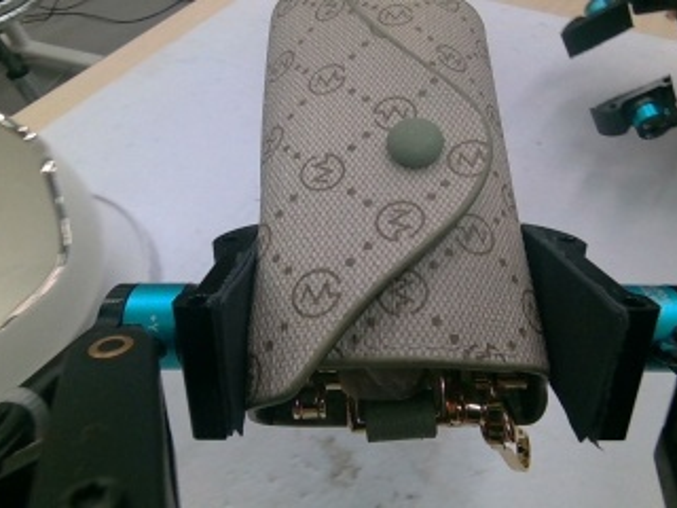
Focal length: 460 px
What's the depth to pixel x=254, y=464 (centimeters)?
Roughly 20.0 centimeters.
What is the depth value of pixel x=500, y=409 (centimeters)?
It's roughly 8.4 centimeters from the lens.
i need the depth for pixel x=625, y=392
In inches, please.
About 2.9 inches from the camera.
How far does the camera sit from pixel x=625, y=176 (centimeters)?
Roughly 28.5 centimeters.
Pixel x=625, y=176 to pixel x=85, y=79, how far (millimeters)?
Estimated: 449 millimeters.
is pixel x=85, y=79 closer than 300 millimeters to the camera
No.
